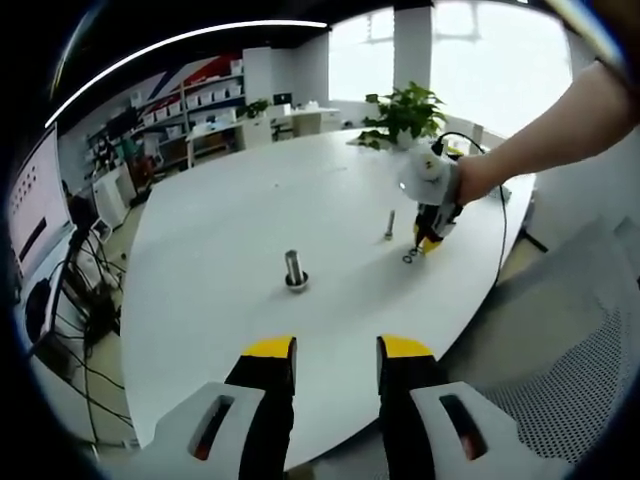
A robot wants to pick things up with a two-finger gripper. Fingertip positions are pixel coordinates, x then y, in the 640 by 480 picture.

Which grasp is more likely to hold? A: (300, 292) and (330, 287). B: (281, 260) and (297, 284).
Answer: B

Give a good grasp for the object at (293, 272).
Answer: [[281, 273], [308, 268]]

